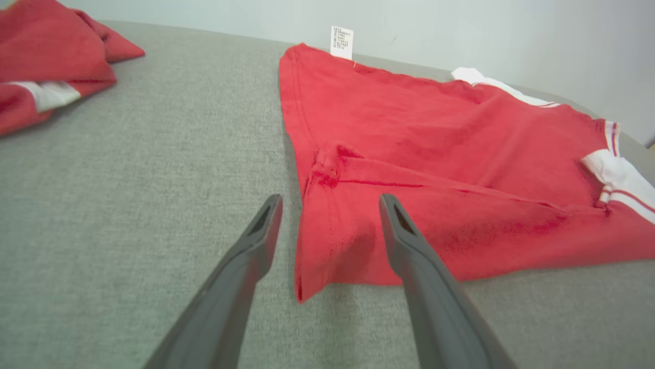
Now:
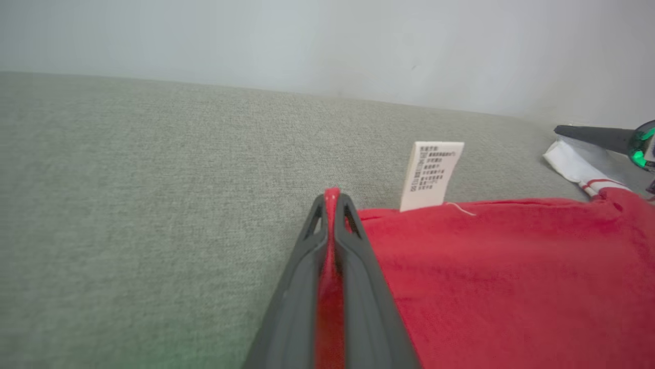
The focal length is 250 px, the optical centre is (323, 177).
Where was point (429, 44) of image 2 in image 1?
[400, 20]
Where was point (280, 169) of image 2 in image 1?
[275, 54]
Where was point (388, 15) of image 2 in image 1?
out of view
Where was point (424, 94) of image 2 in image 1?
[401, 60]
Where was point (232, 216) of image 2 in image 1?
[251, 60]
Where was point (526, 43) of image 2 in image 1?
[484, 18]
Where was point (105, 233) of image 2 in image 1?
[203, 57]
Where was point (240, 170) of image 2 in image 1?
[256, 52]
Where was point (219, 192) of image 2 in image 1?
[246, 55]
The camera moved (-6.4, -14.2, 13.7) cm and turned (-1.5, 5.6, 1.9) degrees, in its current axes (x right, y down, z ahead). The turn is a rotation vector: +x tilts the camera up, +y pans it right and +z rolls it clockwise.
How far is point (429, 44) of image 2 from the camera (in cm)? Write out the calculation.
In image 1: (400, 20)
Lens distortion: small
Corrected for the turn = (400, 20) rotated by (1.5, -5.6, -1.9) degrees = (370, 13)
Parallax in x = 370 − 429 = -59 px
Pixels from centre = 370 − 323 = 47 px
Depth = (focal length × move right − pixels from centre × move ahead) ÷ parallax = (250 × (-6.4) − 47 × 13.7) ÷ (-59) = (-1600 − 643.9) ÷ (-59) = -2243.9 ÷ (-59) = 38.0 cm
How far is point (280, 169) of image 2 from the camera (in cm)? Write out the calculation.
In image 1: (275, 54)
Lens distortion: small
Corrected for the turn = (275, 54) rotated by (1.5, -5.6, -1.9) degrees = (244, 45)
Parallax in y = 45 − 169 = -124 px
Pixels from centre = 45 − 177 = -132 px
Depth = (focal length × move down − pixels from centre × move ahead) ÷ parallax = (250 × (-14.2) − (-132) × 13.7) ÷ (-124) = (-3550 − (-1808.4)) ÷ (-124) = -1741.6 ÷ (-124) = 14.0 cm
